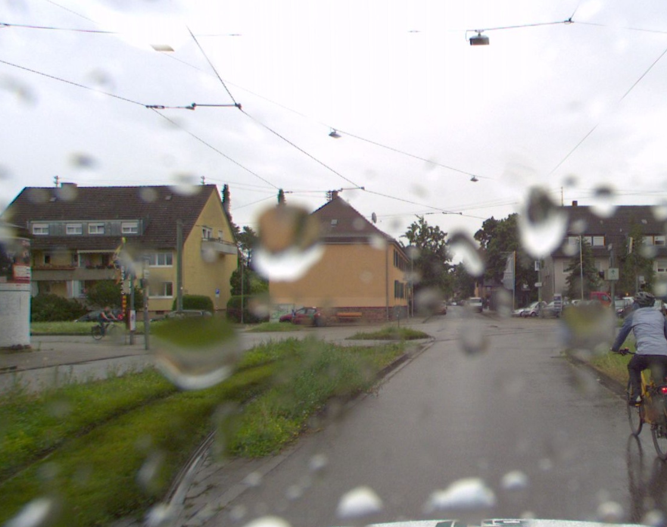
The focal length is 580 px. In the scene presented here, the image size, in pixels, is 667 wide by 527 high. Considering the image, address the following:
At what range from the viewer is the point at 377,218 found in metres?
52.9

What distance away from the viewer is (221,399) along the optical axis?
9368 millimetres

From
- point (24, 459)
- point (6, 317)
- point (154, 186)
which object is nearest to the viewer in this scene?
point (24, 459)

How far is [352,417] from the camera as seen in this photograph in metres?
7.77

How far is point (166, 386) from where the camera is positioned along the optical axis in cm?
1094

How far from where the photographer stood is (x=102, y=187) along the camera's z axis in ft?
214

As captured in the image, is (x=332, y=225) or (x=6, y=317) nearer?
(x=6, y=317)

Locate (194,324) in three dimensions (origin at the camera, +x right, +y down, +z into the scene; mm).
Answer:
(-8203, 3885, 39650)

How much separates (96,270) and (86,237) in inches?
128

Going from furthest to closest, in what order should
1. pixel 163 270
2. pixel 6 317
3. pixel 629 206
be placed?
pixel 629 206 > pixel 163 270 > pixel 6 317

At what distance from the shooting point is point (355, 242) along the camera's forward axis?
4927cm

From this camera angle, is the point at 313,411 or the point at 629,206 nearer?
the point at 313,411

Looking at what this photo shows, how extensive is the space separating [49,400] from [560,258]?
63559mm

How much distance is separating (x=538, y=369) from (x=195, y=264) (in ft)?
161

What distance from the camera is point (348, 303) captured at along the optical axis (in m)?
49.3

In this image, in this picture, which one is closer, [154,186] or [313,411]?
[313,411]

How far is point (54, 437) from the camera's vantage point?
24.0 feet

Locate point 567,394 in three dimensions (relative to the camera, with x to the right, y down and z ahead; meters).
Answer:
(3.93, 2.17, 9.00)

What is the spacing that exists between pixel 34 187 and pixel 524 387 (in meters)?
66.0

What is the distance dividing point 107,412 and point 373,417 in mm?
3670

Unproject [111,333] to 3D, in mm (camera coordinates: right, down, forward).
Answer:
(-10727, 3633, 32935)

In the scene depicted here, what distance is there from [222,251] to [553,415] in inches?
2189

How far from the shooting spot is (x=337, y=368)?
8.61 metres
